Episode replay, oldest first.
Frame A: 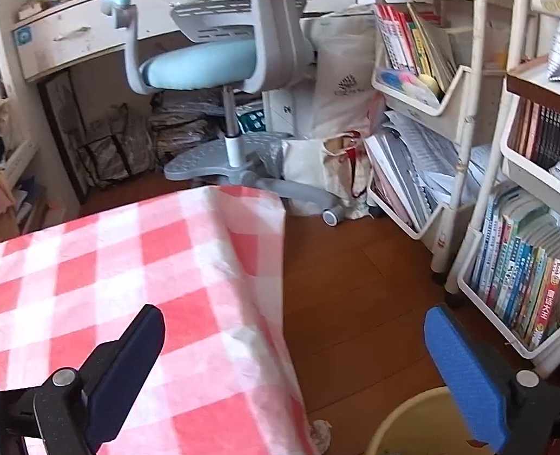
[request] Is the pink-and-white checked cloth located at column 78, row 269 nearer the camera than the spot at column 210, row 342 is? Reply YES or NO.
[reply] NO
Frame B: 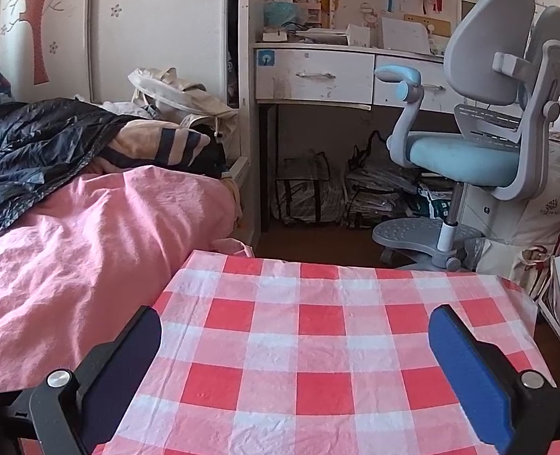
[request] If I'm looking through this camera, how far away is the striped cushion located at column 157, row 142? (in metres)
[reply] 0.70
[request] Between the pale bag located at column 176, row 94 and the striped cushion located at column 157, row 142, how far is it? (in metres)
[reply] 0.27
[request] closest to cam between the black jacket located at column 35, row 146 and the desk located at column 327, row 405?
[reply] desk
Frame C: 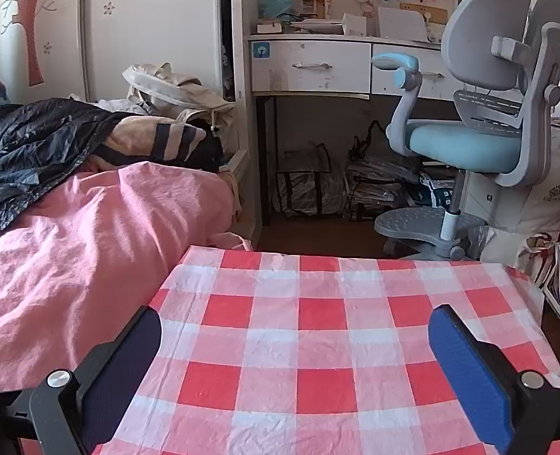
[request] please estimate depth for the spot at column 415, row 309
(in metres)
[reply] 0.38
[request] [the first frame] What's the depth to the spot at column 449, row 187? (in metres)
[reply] 0.69
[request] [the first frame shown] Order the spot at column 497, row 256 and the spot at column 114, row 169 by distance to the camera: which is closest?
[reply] spot at column 497, row 256
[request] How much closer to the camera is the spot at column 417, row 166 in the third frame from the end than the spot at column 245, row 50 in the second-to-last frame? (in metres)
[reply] 0.24
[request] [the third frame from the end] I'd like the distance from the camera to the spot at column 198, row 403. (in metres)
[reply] 0.21
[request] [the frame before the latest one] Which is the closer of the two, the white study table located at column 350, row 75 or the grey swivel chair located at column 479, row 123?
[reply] grey swivel chair
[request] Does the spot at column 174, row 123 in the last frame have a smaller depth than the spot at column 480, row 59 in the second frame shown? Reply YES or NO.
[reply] NO
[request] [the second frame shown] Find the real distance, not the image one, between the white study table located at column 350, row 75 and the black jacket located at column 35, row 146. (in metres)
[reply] 0.97
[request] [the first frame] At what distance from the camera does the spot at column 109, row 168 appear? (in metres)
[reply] 1.27
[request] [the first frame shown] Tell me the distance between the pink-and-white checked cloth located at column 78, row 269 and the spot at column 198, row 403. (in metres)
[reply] 0.22
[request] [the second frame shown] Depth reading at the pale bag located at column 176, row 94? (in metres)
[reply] 0.89
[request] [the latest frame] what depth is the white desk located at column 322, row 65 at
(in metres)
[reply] 1.02
